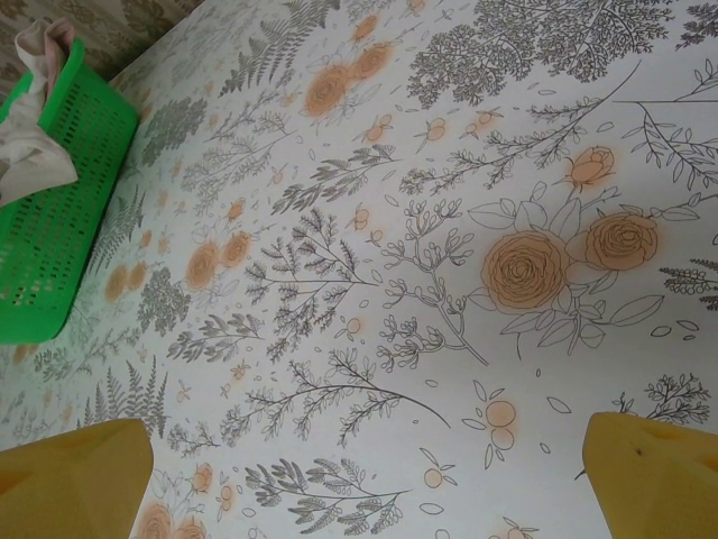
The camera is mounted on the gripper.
the spot at 120,152 depth estimate (meters): 0.533
range to the spot at 57,125 (meters): 0.464
estimated depth of the spot at 176,189 (meters): 0.432
foreground pick, the spot at 261,49 vs the spot at 551,477: spot at 551,477
range to the spot at 160,104 (meters): 0.532
lens-to-spot at 489,392 distance (meters): 0.193
Euclidean the spot at 176,189–the spot at 489,392 (meters): 0.365
the spot at 160,104 ↔ the spot at 551,477 distance (meters): 0.560
